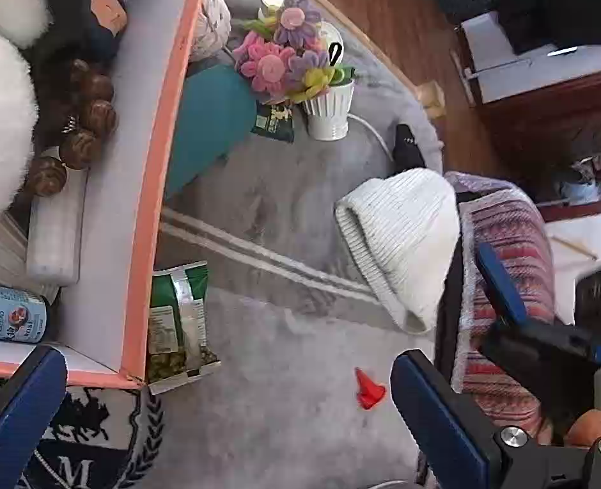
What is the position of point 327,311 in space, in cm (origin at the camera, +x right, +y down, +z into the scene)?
(3.0, 7.0, 41.6)

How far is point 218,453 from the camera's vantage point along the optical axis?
0.991 ft

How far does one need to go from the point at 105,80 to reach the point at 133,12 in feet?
0.273

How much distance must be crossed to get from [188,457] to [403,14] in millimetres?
2148

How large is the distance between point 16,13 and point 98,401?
0.247 metres

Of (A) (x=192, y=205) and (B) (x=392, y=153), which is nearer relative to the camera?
(A) (x=192, y=205)

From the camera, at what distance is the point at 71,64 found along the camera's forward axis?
0.170 m

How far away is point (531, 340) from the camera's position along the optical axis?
0.705 ft

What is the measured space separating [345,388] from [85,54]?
410 mm

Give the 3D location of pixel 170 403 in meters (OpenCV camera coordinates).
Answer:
(-0.096, 0.124, 0.274)

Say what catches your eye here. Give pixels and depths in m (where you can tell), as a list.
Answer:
- teal roll (205, 123): 0.283 m
- red cone (368, 389): 0.458 m
- green snack packet (179, 315): 0.264 m
- white knit hat (400, 239): 0.442 m
- flower pot (298, 59): 0.295 m
- striped knit cloth (510, 261)

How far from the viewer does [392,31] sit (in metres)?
1.623

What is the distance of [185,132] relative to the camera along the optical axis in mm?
269

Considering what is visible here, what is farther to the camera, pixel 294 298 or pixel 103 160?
pixel 294 298

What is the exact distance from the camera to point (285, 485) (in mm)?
356

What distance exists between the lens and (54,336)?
0.179 meters

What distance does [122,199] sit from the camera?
0.530ft

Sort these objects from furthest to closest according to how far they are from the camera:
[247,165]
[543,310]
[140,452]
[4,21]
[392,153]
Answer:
[543,310] → [392,153] → [247,165] → [140,452] → [4,21]
